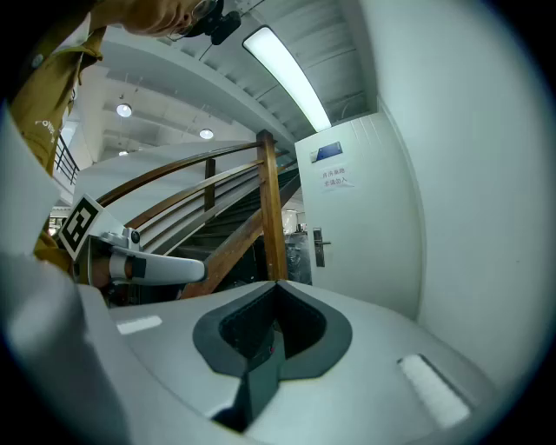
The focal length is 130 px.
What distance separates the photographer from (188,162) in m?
0.709

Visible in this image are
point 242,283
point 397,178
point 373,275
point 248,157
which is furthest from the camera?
point 248,157

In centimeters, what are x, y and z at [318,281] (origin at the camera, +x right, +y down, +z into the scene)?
(35.1, 54.0, 107.1)

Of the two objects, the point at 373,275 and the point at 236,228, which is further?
the point at 236,228

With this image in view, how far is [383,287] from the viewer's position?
2.457 ft

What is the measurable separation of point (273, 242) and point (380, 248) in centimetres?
91.0

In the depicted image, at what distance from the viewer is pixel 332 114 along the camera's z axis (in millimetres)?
1264

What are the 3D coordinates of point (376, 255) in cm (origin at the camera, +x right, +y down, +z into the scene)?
(70.4, 25.9, 79.9)

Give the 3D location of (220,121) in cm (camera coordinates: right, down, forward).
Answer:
(-129.1, -218.7, 236.1)

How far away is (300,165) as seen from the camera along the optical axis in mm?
1165

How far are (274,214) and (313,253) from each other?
0.518 meters

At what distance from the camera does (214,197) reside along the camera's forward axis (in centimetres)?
218.7

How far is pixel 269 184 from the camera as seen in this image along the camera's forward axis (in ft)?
4.222

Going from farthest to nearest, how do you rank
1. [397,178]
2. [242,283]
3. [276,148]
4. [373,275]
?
[276,148] > [242,283] > [373,275] > [397,178]

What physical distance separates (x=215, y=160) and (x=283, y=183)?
138.5cm

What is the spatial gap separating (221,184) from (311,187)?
1.891 meters

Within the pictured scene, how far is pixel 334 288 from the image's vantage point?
3.207 ft

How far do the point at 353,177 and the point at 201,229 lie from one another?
2113mm

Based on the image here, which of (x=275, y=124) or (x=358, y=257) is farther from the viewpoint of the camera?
(x=275, y=124)

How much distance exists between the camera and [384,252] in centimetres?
76.7

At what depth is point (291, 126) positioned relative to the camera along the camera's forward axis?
1.562 meters

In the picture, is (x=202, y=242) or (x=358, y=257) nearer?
(x=358, y=257)

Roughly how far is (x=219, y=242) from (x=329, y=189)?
119.2 centimetres
